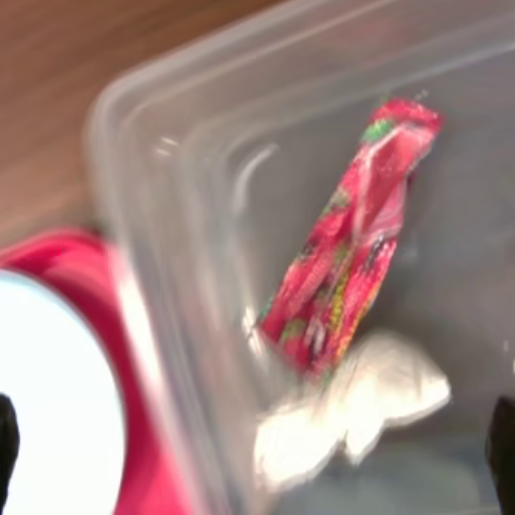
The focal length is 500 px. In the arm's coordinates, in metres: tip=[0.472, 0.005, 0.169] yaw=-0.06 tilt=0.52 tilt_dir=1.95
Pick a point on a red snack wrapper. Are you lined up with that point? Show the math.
Red snack wrapper: pixel (319, 306)
Where the gripper would land: (322, 324)
Gap right in the picture ~ -0.002 m
Gap up in the picture ~ 0.007 m
Picture right, in the arm's axes = (cos(yaw), sin(yaw)) = (cos(-0.06), sin(-0.06)) = (0.998, -0.060)
Picture up, in the arm's axes = (-sin(yaw), cos(yaw)) = (0.060, 0.998)
Move = gap right * picture right + gap up * picture up = -0.002 * (0.998, -0.060) + 0.007 * (0.060, 0.998) = (-0.002, 0.007) m
Target = tip + move = (0.472, 0.005) + (-0.002, 0.007) = (0.470, 0.012) m
Length of the move = sqrt((-0.002)**2 + 0.007**2) = 0.007 m
Lined up (within 0.02 m)? 0.007 < 0.02, so yes
